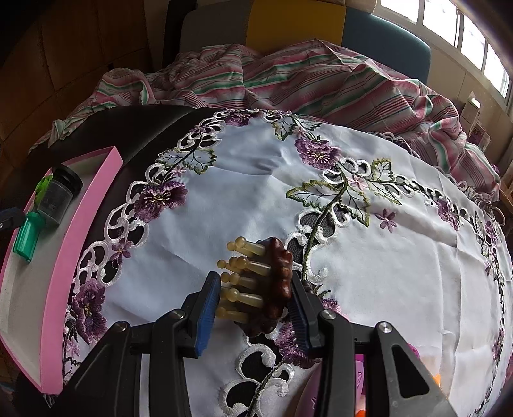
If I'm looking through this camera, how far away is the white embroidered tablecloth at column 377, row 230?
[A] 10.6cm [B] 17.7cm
B
